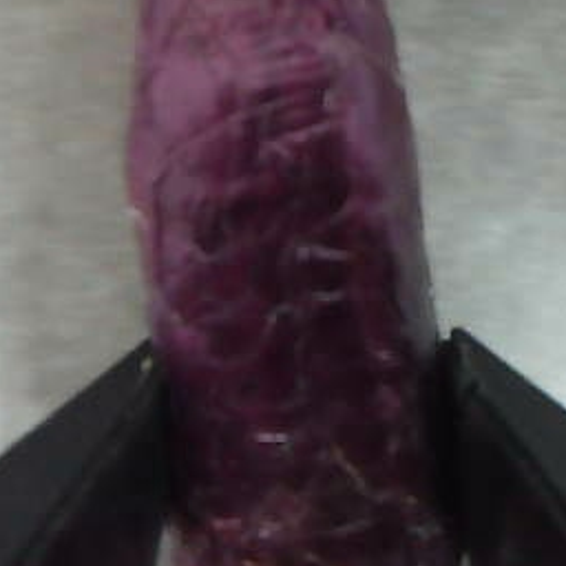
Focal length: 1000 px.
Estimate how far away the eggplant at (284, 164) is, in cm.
11.1
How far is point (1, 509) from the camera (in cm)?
8.6
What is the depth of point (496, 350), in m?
0.150
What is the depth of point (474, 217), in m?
0.147
